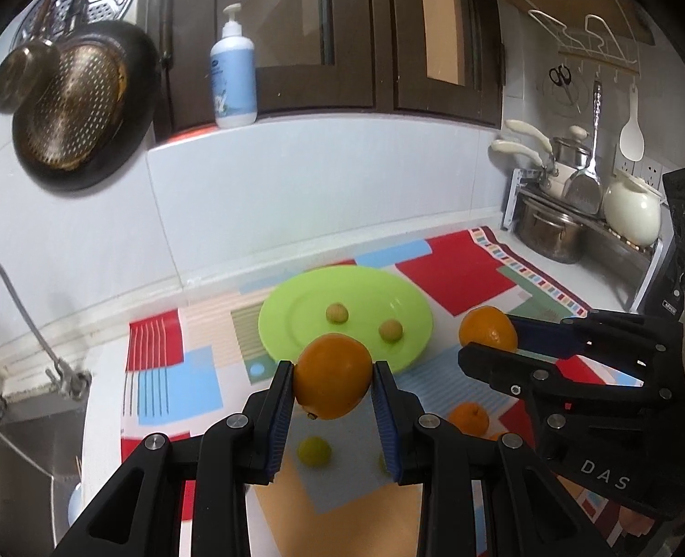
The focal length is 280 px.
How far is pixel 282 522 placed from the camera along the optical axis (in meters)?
0.158

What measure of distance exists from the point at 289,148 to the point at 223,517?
387 millimetres

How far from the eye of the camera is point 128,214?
283 millimetres

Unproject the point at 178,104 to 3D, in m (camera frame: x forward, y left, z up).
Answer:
(0.296, 0.229, 0.255)

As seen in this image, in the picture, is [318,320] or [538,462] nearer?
[538,462]

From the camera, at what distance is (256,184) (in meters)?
0.354

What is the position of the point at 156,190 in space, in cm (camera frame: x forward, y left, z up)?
(29.0, 23.5, 11.7)

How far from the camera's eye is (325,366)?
0.103m

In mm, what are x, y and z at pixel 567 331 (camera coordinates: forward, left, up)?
(109, -117, -25)

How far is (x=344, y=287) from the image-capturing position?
41.1 cm

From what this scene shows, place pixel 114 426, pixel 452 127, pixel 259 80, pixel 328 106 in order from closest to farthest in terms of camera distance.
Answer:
pixel 114 426 < pixel 259 80 < pixel 328 106 < pixel 452 127

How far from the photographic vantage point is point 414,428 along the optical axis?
0.075m

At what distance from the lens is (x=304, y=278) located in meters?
0.416

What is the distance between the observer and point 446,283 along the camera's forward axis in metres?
0.433

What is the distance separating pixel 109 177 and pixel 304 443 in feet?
1.240

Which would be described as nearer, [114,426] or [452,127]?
[114,426]

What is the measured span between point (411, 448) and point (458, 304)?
35.4 cm

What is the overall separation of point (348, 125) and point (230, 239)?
23.8cm

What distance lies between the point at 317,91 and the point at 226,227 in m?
0.261

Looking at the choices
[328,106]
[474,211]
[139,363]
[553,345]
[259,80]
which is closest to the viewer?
[553,345]

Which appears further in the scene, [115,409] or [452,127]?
[452,127]

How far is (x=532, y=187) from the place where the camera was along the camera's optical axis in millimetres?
530

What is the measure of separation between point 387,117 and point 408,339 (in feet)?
1.116
